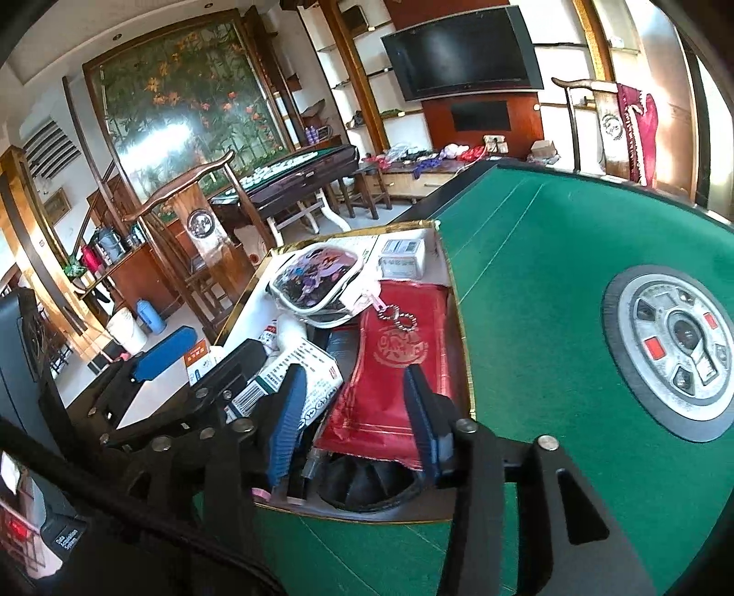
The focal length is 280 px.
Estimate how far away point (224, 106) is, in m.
2.20
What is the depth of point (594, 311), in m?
0.19
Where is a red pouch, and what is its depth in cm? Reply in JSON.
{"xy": [368, 423], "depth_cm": 14.7}
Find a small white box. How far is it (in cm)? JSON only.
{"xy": [401, 257], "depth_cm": 29.0}
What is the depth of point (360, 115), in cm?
241.1
